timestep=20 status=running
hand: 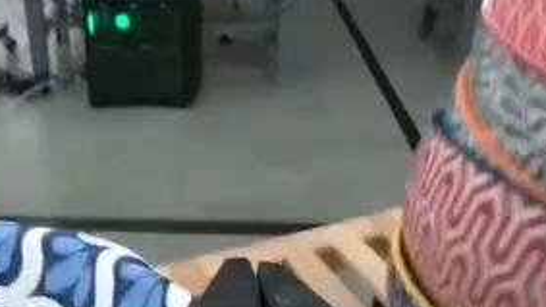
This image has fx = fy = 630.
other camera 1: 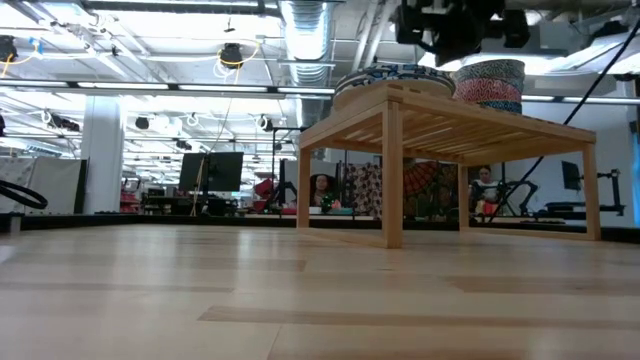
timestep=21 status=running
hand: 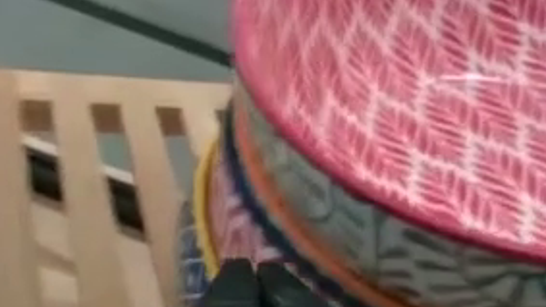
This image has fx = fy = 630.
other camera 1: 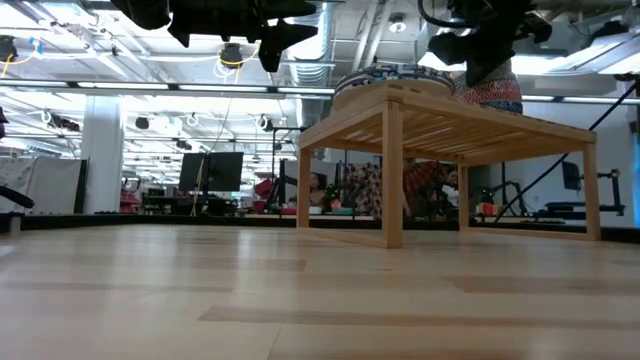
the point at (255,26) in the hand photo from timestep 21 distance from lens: 14.1 cm
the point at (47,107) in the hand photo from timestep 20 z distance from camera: 289.5 cm
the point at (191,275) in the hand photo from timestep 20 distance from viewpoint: 27.5 cm
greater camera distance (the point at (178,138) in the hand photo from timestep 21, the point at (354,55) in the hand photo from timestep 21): the point at (178,138) in the hand photo from timestep 21
